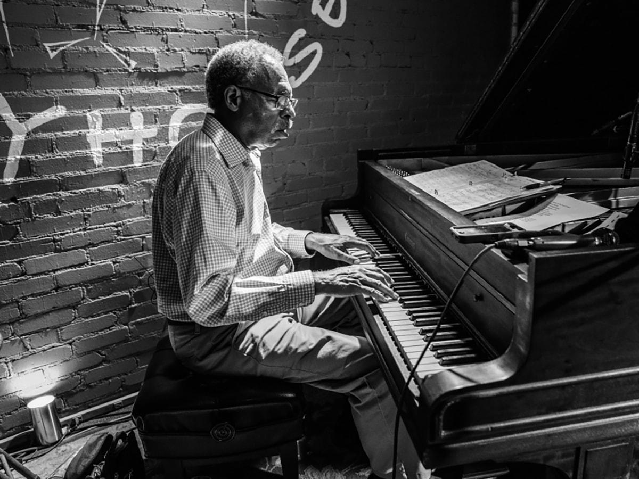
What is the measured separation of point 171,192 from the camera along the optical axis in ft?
5.14

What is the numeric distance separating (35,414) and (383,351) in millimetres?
1819

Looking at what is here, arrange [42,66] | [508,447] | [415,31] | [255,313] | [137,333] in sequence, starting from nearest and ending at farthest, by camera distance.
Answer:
[508,447] → [255,313] → [42,66] → [137,333] → [415,31]

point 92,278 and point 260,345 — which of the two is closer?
point 260,345

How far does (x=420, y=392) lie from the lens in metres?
1.05

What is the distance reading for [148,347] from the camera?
2.63 meters

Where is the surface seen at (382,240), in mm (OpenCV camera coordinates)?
(294, 4, 2186)

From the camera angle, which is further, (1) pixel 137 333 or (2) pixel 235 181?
(1) pixel 137 333

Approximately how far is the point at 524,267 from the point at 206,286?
2.98 ft

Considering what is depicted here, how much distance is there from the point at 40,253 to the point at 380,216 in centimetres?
163

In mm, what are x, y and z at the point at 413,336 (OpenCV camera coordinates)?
(278, 286, 1389)

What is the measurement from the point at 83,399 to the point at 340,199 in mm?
1763

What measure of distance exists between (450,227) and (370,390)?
0.65 meters

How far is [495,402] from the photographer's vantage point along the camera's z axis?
102 cm

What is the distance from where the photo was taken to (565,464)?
3.84 ft

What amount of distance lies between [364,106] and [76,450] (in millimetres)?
2571

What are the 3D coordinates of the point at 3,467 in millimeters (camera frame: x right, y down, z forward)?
(-1256, 906, 1867)

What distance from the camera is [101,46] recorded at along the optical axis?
2.16 meters

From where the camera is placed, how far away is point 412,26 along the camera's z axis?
3.13 metres

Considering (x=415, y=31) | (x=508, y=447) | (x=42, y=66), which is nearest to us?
(x=508, y=447)

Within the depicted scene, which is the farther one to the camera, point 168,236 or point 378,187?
point 378,187

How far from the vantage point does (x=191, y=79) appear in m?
2.45

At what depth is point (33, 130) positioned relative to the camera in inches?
81.4
